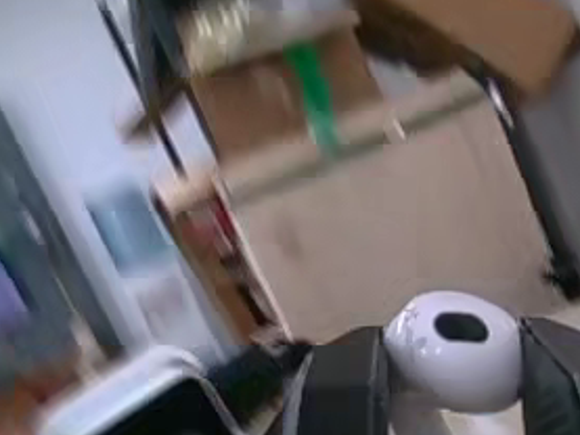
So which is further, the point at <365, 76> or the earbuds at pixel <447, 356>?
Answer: My answer is the point at <365, 76>.
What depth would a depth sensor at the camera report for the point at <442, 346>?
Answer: The depth is 94 millimeters.
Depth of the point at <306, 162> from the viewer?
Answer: I'd estimate 1112 millimeters.
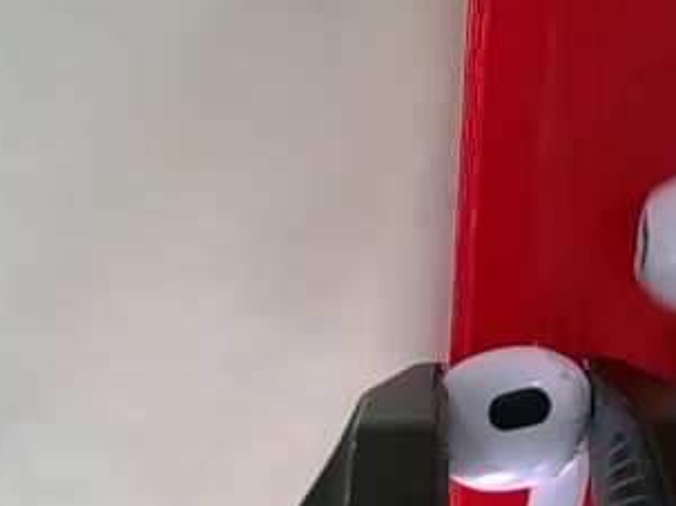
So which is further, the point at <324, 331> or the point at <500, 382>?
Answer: My answer is the point at <324, 331>.
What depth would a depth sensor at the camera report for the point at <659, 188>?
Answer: The depth is 108 millimeters.
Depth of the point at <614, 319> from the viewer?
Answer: I'd estimate 111 millimeters.
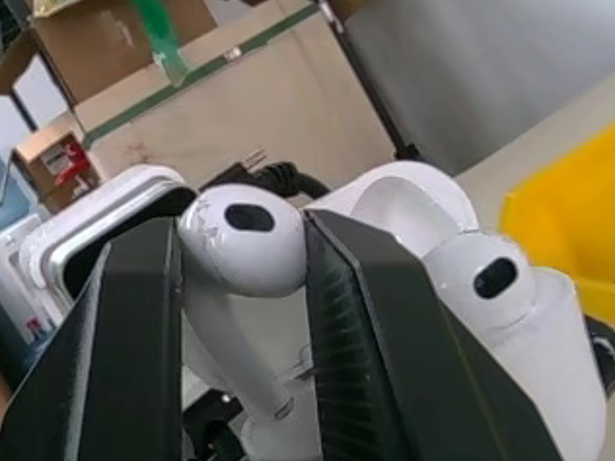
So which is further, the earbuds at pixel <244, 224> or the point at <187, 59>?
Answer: My answer is the point at <187, 59>.
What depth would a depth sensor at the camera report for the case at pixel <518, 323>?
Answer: The depth is 107 millimeters.
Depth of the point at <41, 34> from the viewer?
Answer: I'd estimate 1028 millimeters.
